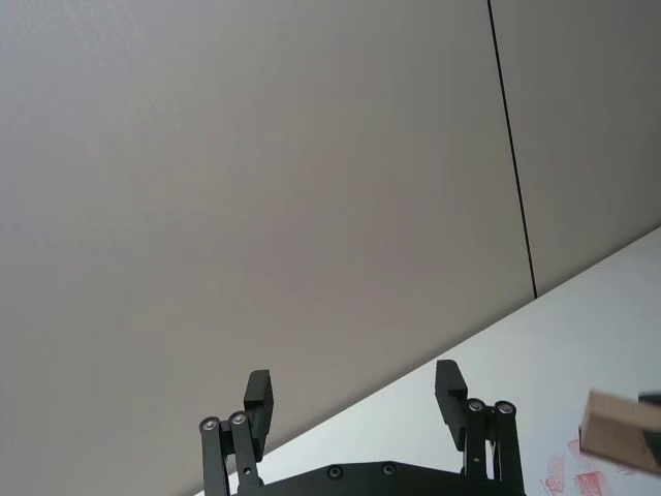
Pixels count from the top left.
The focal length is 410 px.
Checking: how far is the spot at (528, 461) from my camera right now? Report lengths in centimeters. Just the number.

35.6

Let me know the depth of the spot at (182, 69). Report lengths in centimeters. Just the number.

36.3

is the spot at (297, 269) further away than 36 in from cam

Nope

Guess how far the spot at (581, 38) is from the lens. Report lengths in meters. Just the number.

0.535

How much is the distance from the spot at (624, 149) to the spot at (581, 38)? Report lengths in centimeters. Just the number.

18.4

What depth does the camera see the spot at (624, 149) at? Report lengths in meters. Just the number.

0.608

